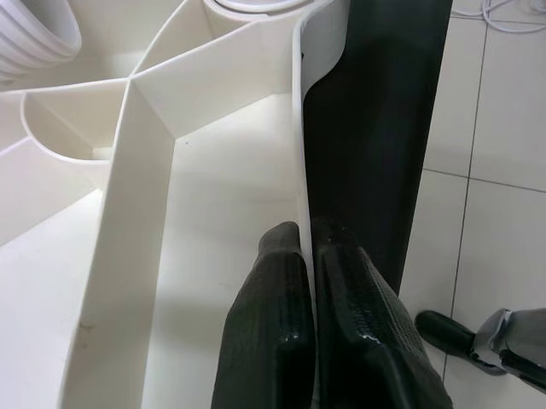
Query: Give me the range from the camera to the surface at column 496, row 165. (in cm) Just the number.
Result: 84.1
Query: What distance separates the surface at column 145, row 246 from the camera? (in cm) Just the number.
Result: 12.8
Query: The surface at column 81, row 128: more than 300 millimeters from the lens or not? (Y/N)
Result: N
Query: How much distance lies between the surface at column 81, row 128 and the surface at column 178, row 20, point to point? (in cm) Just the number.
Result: 6.1
